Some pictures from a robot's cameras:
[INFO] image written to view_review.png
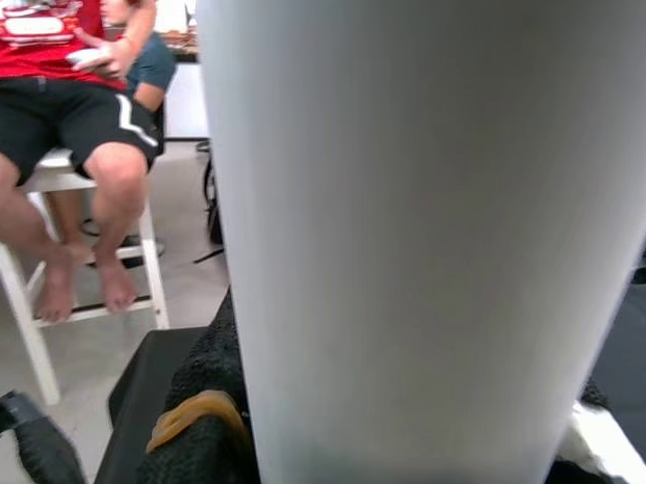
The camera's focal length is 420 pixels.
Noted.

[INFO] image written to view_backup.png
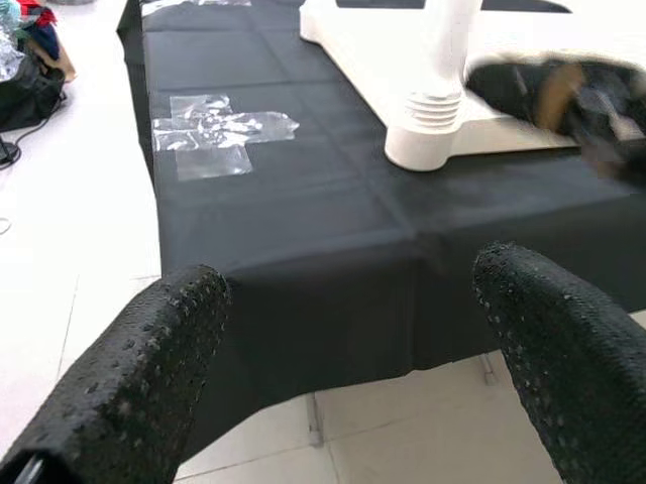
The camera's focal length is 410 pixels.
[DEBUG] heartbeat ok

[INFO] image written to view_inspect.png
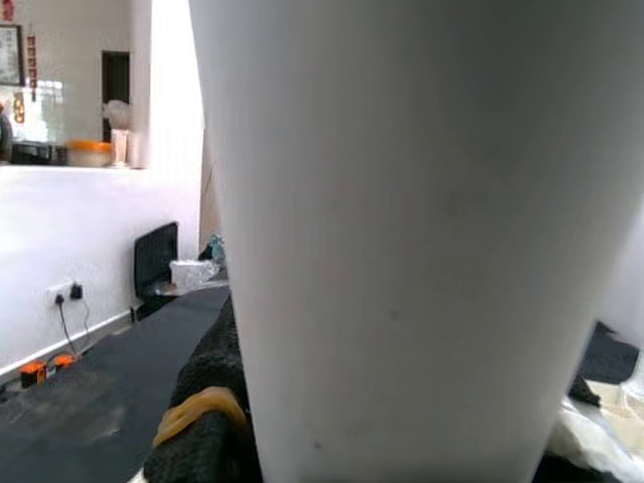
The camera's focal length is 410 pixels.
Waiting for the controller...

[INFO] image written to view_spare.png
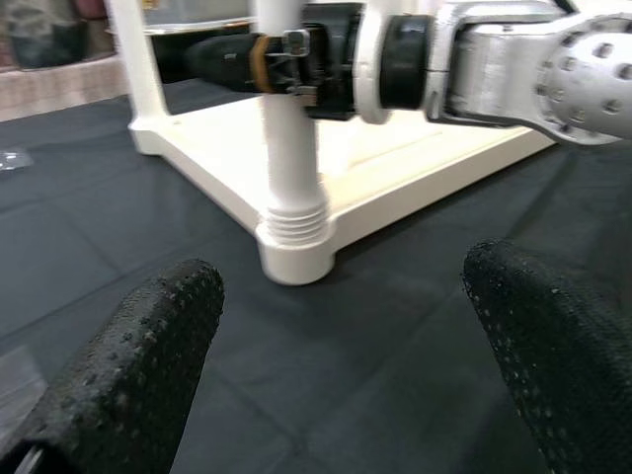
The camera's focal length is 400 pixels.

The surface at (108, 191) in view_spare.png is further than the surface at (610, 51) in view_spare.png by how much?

It's 23.6 cm farther away.

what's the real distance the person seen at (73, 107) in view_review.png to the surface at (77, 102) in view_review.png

Around 1.6 cm, point to point.

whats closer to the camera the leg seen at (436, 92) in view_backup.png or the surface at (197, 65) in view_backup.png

Pretty sure it's the leg seen at (436, 92) in view_backup.png.

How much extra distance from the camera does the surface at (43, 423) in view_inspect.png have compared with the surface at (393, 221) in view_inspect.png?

Just about 31.6 cm.

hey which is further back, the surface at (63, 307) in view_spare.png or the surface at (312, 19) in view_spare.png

The surface at (63, 307) in view_spare.png, I'd say.

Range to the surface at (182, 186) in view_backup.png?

Its depth is about 28.5 cm.

